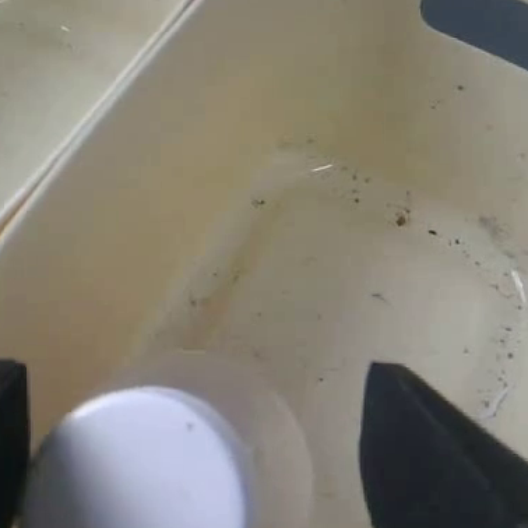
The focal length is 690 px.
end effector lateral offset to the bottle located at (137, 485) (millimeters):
left 9
